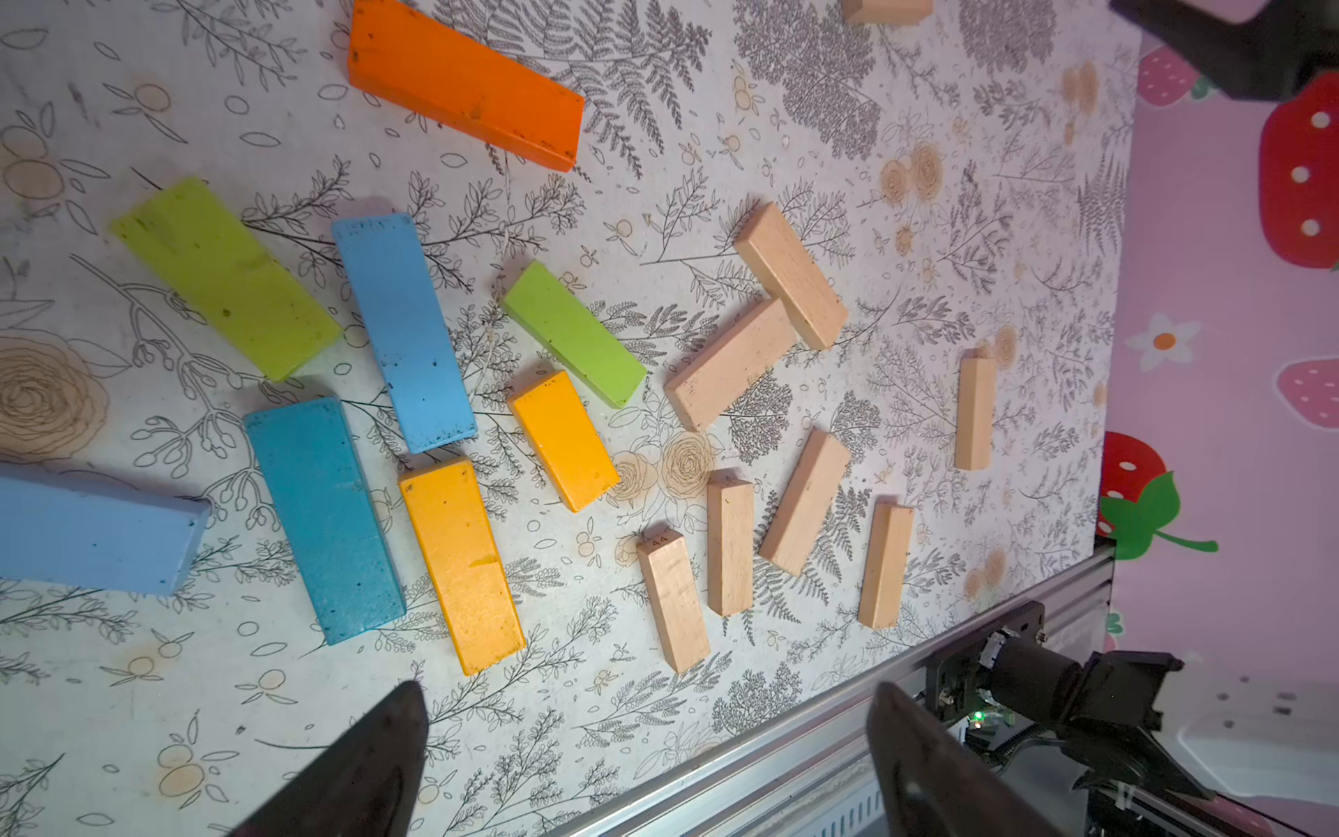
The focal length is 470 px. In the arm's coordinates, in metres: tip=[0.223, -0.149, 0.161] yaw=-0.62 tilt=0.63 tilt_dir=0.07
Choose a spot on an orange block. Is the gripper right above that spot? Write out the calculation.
Orange block: pixel (415, 62)
Going straight down, the gripper lands at: (498, 522)
Gap right in the picture ≈ -0.029 m
Gap up in the picture ≈ 0.178 m
Picture right, in the arm's axes = (cos(yaw), sin(yaw)) = (cos(-0.62), sin(-0.62)) = (0.814, -0.581)
Picture up, in the arm's axes = (-sin(yaw), cos(yaw)) = (0.581, 0.814)
Move = gap right × picture right + gap up × picture up = -0.029 × (0.814, -0.581) + 0.178 × (0.581, 0.814) = (0.080, 0.162) m
Goal = tip + move = (0.223, -0.149) + (0.080, 0.162) = (0.303, 0.013) m
Distance to move = √(0.080² + 0.162²) = 0.181 m
Lined up (within 0.02 m)? 0.181 ≥ 0.02, so no
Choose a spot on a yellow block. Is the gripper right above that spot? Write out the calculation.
Yellow block: pixel (443, 501)
Going straight down, the gripper lands at: (498, 522)
Gap right in the picture ≈ -0.025 m
Gap up in the picture ≈ 0.016 m
Picture right, in the arm's axes = (cos(yaw), sin(yaw)) = (cos(-0.62), sin(-0.62)) = (0.814, -0.581)
Picture up, in the arm's axes = (-sin(yaw), cos(yaw)) = (0.581, 0.814)
Move = gap right × picture right + gap up × picture up = -0.025 × (0.814, -0.581) + 0.016 × (0.581, 0.814) = (-0.011, 0.028) m
Goal = tip + move = (0.223, -0.149) + (-0.011, 0.028) = (0.212, -0.121) m
Distance to move = √((-0.011)² + 0.028²) = 0.030 m
Lined up (within 0.02 m)? 0.030 ≥ 0.02, so no
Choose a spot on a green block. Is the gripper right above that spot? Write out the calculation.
Green block: pixel (178, 231)
Going straight down, the gripper lands at: (498, 522)
Gap right in the picture ≈ -0.102 m
Gap up in the picture ≈ 0.109 m
Picture right, in the arm's axes = (cos(yaw), sin(yaw)) = (cos(-0.62), sin(-0.62)) = (0.814, -0.581)
Picture up, in the arm's axes = (-sin(yaw), cos(yaw)) = (0.581, 0.814)
Move = gap right × picture right + gap up × picture up = -0.102 × (0.814, -0.581) + 0.109 × (0.581, 0.814) = (-0.020, 0.148) m
Goal = tip + move = (0.223, -0.149) + (-0.020, 0.148) = (0.203, -0.001) m
Distance to move = √((-0.020)² + 0.148²) = 0.149 m
Lined up (within 0.02 m)? 0.149 ≥ 0.02, so no
